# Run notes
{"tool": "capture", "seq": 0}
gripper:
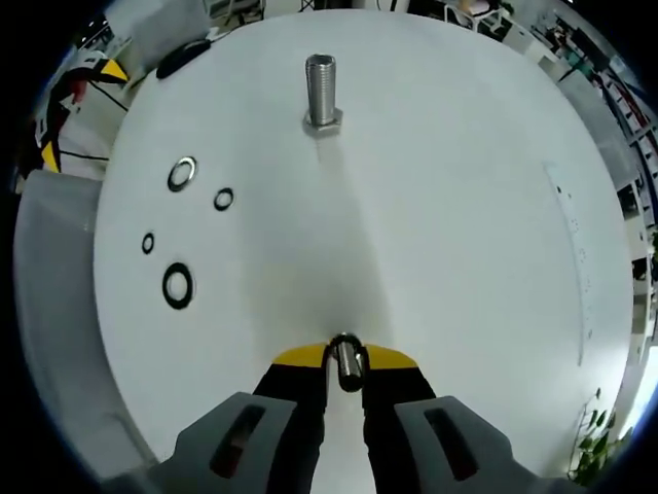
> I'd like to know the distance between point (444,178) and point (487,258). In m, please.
~0.072 m
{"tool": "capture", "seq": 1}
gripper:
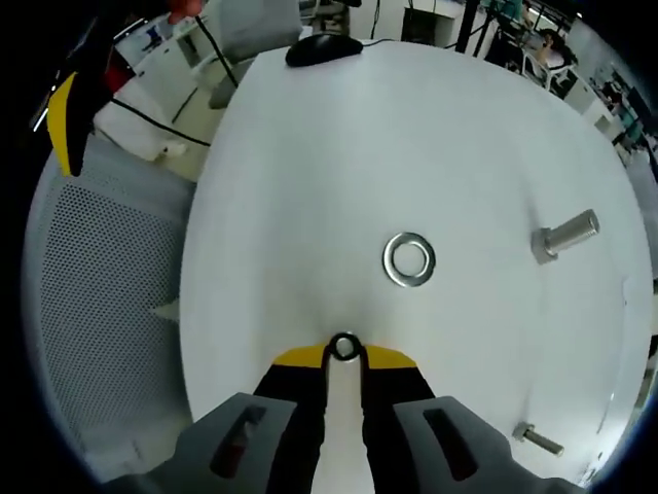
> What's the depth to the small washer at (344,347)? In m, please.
~0.120 m
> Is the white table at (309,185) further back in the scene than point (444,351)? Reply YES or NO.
YES
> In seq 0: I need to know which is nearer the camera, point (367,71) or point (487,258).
point (487,258)
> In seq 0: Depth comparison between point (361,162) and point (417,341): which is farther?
point (361,162)
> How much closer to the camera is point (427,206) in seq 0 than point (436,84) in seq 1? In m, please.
0.035 m
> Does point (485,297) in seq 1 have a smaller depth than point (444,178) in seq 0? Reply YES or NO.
YES
